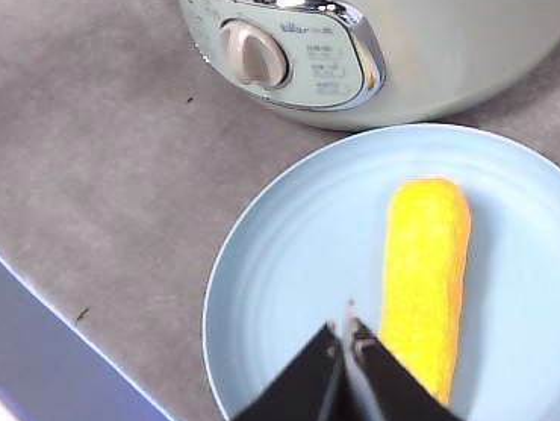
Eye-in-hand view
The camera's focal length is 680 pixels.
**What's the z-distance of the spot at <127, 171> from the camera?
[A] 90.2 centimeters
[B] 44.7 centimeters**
B

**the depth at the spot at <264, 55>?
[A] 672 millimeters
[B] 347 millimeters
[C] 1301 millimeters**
B

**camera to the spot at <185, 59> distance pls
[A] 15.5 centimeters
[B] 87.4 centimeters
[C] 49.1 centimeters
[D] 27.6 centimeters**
C

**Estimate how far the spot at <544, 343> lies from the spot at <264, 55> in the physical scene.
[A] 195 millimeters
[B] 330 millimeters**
A

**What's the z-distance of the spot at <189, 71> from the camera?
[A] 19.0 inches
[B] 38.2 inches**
A

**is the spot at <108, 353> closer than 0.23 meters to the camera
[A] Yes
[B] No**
B

